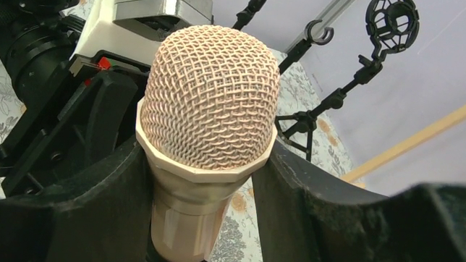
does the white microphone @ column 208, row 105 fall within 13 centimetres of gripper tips Yep.
